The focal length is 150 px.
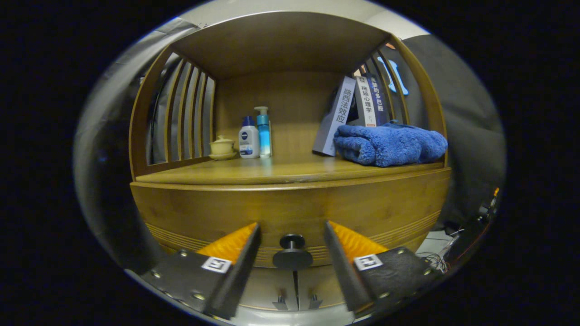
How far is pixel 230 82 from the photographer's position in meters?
0.443

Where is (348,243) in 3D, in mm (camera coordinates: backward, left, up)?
(-95, -43, -66)

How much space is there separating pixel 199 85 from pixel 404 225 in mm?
633

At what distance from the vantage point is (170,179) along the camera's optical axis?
148 millimetres

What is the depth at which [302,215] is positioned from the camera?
14.4 centimetres

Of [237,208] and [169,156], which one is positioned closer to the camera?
[237,208]

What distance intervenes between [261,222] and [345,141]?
18.8 cm

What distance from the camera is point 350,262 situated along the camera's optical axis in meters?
0.068

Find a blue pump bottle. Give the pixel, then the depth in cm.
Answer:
(263, 131), 41.3 cm

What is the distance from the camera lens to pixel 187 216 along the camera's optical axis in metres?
0.142

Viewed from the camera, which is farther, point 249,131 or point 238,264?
point 249,131

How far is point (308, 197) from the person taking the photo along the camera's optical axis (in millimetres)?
142

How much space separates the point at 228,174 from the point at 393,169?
207mm

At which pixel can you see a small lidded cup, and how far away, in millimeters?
[222, 146], 389 millimeters

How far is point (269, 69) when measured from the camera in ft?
1.394

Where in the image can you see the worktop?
[272, 170]

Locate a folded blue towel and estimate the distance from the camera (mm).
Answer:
(389, 145), 152 mm

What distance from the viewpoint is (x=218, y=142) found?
15.03 inches

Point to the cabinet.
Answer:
(139, 136)

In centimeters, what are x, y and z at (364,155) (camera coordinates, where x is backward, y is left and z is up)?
(-17.1, -9.0, 2.0)

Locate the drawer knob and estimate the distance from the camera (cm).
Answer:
[292,253], 11.0 cm

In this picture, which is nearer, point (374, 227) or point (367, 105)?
point (374, 227)

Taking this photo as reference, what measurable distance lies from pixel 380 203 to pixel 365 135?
10.3cm
